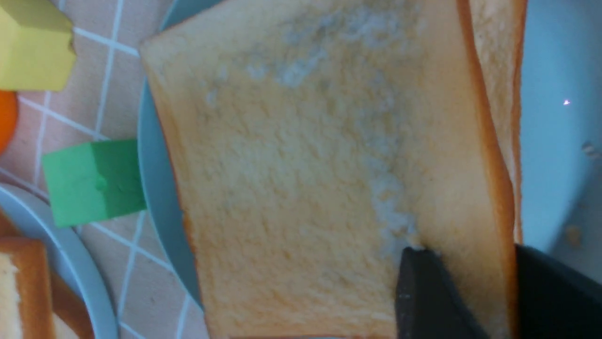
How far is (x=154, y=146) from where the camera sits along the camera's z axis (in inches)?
7.20

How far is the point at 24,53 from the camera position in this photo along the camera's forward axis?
19.6 cm

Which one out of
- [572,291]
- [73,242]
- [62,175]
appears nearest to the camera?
[572,291]

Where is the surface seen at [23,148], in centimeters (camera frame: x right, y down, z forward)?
(-16.0, -1.5, 24.4)

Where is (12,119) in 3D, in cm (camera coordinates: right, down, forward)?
(-16.1, -3.1, 23.6)

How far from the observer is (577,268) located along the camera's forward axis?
0.441ft

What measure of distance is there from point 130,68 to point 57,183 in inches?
2.53

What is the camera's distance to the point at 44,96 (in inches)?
9.13

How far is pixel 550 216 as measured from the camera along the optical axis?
0.140m

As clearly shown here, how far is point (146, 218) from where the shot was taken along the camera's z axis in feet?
0.699

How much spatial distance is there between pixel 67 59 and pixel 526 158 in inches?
8.48

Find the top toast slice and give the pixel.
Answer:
(305,165)

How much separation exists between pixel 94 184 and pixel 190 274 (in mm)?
54

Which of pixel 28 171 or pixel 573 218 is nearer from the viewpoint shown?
pixel 573 218

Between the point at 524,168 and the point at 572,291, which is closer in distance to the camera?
the point at 572,291

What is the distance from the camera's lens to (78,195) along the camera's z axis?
0.588 ft

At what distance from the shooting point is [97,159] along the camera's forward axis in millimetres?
175

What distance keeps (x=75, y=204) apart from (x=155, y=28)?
8.7cm
